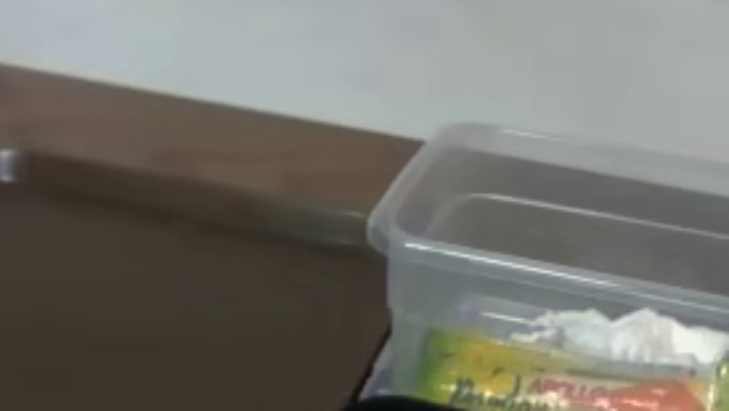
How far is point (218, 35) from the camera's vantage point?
0.67 meters

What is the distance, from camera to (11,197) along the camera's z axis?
53.7 centimetres

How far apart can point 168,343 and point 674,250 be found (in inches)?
9.29

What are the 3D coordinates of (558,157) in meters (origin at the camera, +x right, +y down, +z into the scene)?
(0.087, -0.021, 0.381)

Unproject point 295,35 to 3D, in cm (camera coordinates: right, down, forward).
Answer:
(-4.6, -12.1, 64.7)

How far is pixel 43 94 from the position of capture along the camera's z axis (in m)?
0.70

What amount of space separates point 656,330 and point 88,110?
0.49 meters

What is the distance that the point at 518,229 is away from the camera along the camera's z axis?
15.26 inches

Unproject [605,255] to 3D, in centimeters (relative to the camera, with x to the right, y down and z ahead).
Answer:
(11.1, 2.3, 38.3)

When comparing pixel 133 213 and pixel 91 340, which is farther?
pixel 133 213

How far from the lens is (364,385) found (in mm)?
380

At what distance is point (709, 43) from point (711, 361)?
11.89 inches

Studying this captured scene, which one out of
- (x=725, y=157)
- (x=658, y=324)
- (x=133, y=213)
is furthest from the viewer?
(x=725, y=157)

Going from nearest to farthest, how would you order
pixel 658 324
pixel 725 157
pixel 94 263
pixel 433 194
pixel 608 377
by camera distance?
pixel 658 324 → pixel 608 377 → pixel 433 194 → pixel 94 263 → pixel 725 157

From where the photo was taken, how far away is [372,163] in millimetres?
602

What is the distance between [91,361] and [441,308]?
0.545 ft

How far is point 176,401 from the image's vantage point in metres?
0.37

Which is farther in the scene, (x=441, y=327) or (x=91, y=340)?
(x=91, y=340)

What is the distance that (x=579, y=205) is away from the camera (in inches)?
15.12

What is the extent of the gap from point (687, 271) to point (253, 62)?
1.284ft

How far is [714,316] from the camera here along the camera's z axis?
0.923 feet

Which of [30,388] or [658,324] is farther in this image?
[30,388]

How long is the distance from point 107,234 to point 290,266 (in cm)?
10.6
